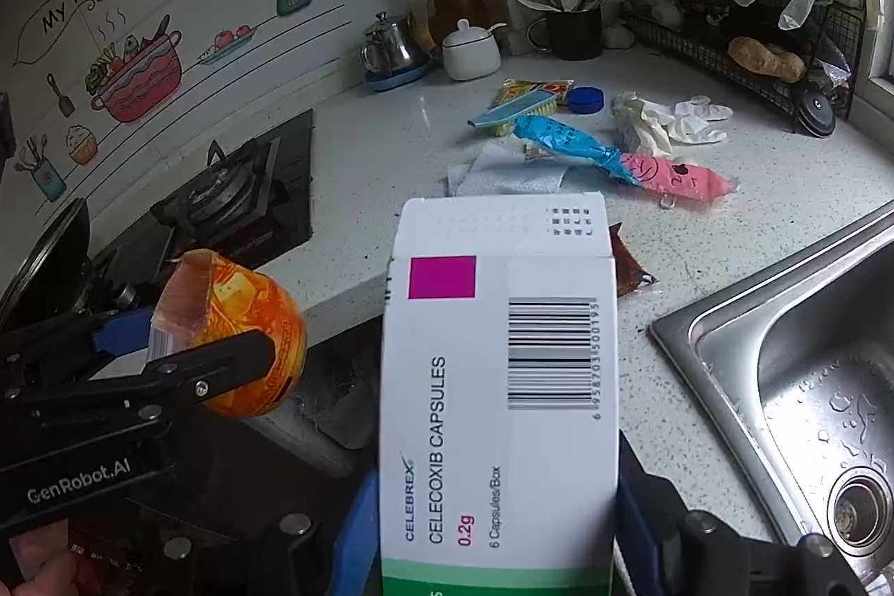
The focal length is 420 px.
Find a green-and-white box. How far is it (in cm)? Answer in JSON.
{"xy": [500, 369], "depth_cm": 9.7}
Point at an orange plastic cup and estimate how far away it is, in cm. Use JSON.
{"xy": [211, 297], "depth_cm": 12.7}
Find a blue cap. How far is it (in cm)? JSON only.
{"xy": [585, 100], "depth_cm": 44.4}
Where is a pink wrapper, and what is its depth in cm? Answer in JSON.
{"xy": [662, 175], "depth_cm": 34.1}
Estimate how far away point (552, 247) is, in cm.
10.4
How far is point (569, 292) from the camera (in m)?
0.100
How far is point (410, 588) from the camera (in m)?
0.088
